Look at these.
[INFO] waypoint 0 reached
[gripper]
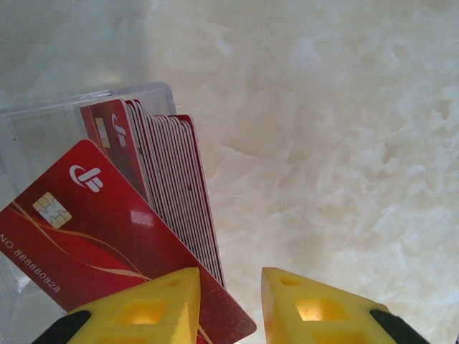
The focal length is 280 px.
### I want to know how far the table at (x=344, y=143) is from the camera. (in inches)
7.3 inches

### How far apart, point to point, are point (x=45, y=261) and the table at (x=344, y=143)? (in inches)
6.8 inches

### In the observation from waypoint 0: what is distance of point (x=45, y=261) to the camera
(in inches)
3.7 inches

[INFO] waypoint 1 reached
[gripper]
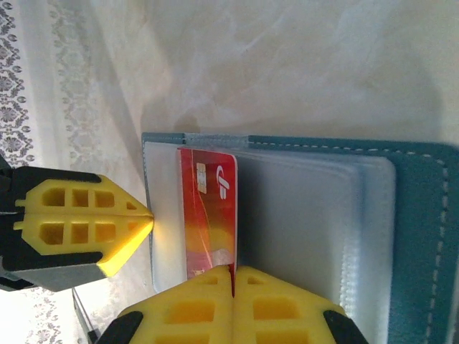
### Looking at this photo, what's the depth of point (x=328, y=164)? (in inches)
2.8 inches

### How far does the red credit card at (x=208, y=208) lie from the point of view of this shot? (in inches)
4.0 inches

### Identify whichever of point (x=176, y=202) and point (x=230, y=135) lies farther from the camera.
Point (x=176, y=202)

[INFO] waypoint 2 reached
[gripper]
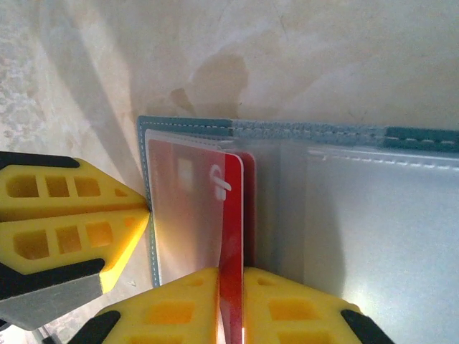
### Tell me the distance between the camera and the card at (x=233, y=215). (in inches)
3.3 inches

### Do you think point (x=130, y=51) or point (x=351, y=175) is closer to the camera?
Point (x=351, y=175)

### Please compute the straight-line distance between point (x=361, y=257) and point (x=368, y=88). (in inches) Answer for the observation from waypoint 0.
4.9 inches

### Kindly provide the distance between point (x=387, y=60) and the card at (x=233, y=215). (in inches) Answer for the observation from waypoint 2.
2.1 inches

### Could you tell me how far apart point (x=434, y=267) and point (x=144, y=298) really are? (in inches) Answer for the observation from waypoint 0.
10.0 inches

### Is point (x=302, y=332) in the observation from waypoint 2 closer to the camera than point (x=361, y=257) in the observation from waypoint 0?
Yes

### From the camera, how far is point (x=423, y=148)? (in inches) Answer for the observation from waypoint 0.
7.8 inches

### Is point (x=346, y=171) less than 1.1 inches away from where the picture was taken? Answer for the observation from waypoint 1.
No

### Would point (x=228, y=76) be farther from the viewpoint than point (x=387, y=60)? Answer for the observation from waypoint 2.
Yes

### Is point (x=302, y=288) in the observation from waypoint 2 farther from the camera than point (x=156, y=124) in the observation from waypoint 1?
No

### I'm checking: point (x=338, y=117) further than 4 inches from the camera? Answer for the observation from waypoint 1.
No

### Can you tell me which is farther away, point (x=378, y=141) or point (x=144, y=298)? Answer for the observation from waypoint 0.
Point (x=378, y=141)

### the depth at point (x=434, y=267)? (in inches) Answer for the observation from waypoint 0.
9.1 inches

